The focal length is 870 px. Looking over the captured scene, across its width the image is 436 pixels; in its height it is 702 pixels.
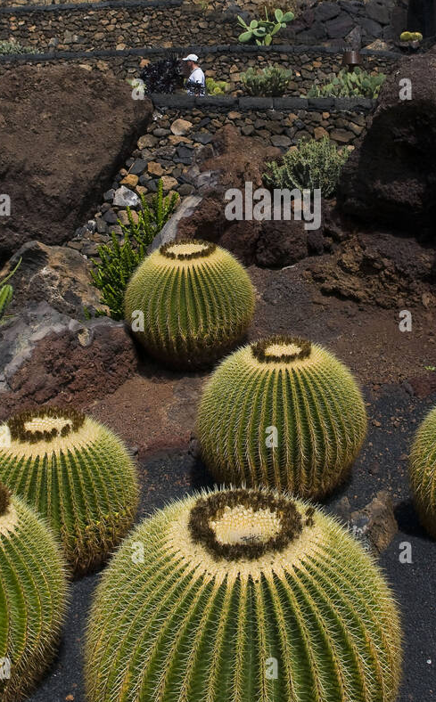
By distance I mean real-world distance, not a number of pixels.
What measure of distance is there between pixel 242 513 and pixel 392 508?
2.15 meters

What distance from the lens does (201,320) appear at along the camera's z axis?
7.04m

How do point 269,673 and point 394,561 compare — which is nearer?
point 269,673

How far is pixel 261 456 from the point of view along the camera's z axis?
16.9 feet

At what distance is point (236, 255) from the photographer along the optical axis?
902 centimetres

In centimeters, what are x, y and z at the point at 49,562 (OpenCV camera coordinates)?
(-74, 92, 403)

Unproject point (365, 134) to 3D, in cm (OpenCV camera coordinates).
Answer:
(148, -218, 852)

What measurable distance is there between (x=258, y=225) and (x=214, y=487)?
4.05 meters

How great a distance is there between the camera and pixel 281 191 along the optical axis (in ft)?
29.8

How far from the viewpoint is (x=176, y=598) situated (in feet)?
9.92

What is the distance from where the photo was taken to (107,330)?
7.21 meters

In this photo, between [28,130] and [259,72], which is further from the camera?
[259,72]

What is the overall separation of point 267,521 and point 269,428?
6.00 ft

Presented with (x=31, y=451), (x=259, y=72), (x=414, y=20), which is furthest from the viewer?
(x=414, y=20)

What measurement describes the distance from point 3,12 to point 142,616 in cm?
2146

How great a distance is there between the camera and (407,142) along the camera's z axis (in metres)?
8.16

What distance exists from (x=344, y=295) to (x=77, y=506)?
171 inches

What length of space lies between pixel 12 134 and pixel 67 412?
21.9 feet

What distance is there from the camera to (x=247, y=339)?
760cm

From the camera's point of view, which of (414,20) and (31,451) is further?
(414,20)

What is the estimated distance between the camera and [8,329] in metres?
6.84

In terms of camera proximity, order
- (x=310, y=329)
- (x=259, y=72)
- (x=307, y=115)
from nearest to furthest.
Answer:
(x=310, y=329) < (x=307, y=115) < (x=259, y=72)

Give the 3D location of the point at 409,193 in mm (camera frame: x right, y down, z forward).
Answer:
(1860, -1521, 8255)
